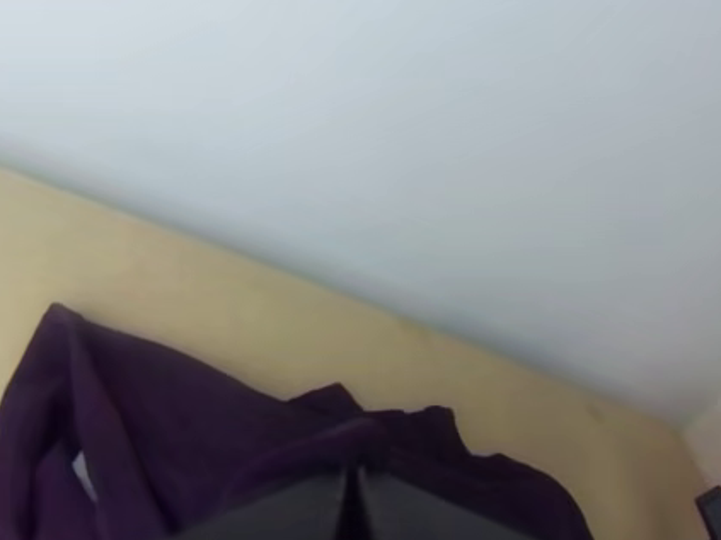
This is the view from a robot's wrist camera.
- What distance separates the surface at (x=111, y=513) from the camera? In centimetres, please.
- 27.3 cm.
- what is distance of the surface at (x=198, y=118) to the camera
In centimetres, please.
- 55.8 cm.
- Please tell me whether the surface at (x=559, y=176) or the surface at (x=89, y=425) is farther from the camera.
- The surface at (x=559, y=176).
- distance the surface at (x=17, y=457) and the surface at (x=89, y=425)
In centimetres, please.
- 4.9 cm.
- From where this photo was taken, how far away is the surface at (x=467, y=82)? In centimetres, please.
- 58.5 cm.
